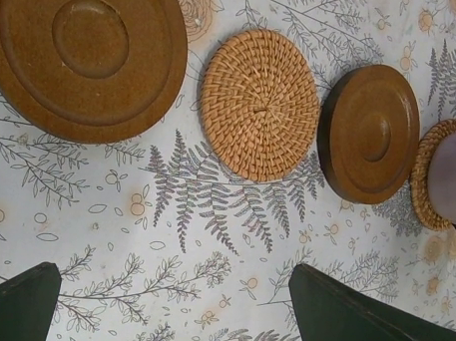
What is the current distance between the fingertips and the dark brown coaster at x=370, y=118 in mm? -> About 241 mm.
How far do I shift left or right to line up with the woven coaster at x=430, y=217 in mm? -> Right 239 mm.
